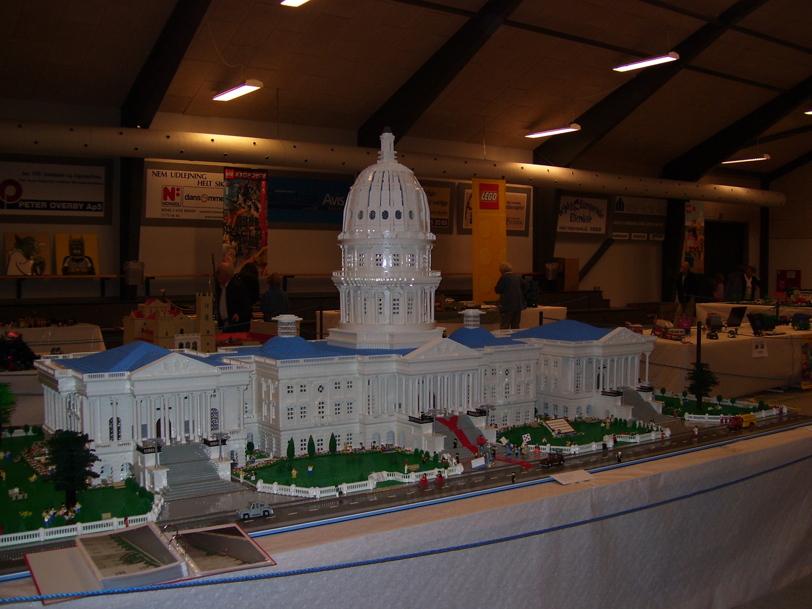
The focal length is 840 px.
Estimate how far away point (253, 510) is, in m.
2.837
